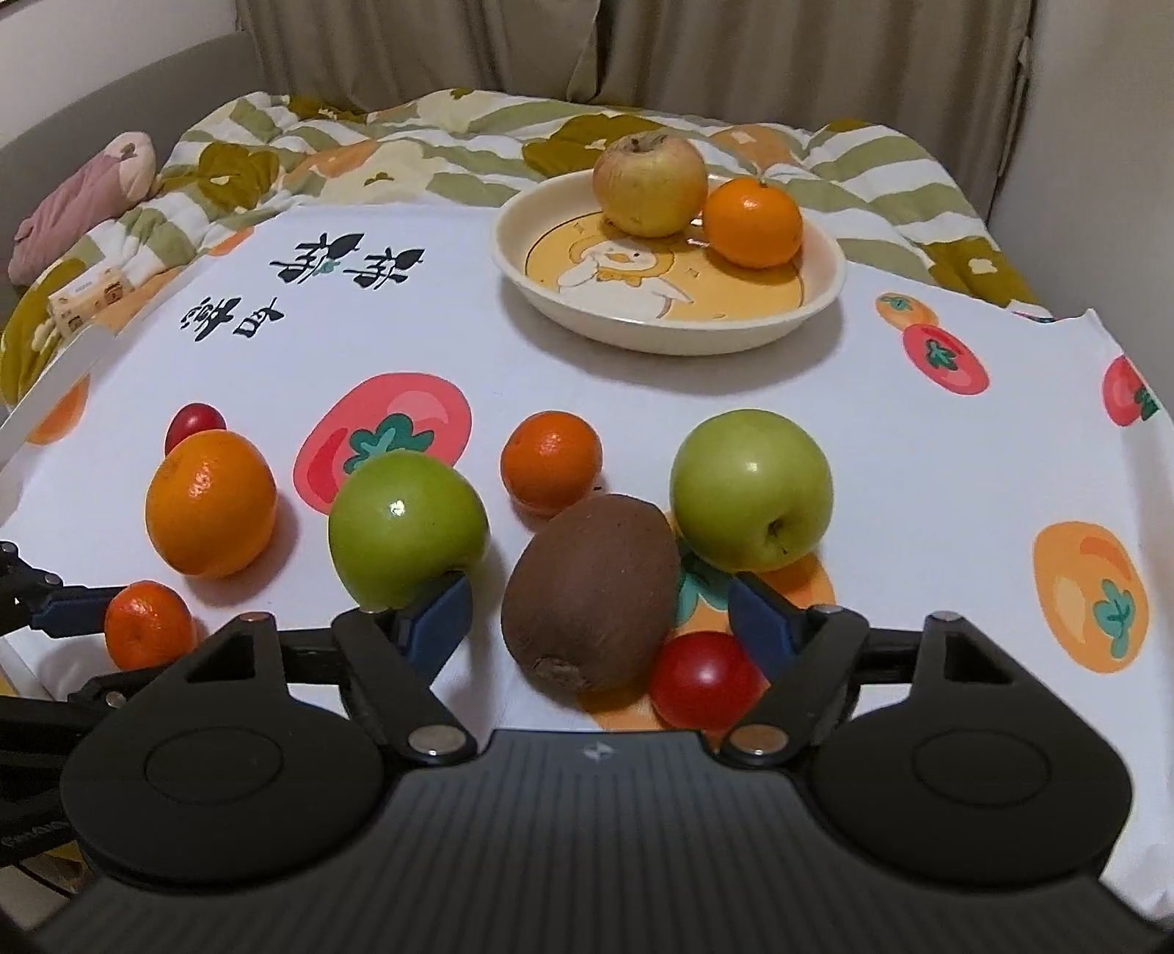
**Can the hand, opened 2 centimetres, get around the kiwi?
1. No 2. Yes**
1.

**Which of these two is further from the camera: the green apple at (752, 478), the red tomato at (417, 412)?
1. the red tomato 2. the green apple**
1.

